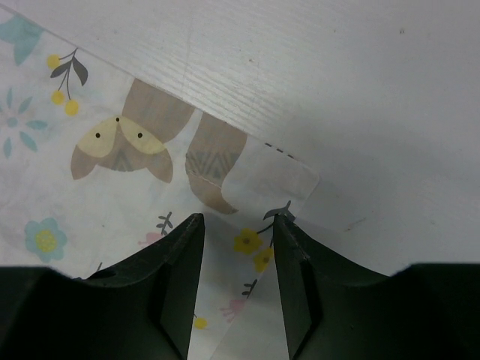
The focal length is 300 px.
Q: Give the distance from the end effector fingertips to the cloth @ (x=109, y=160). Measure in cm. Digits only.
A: 7.5
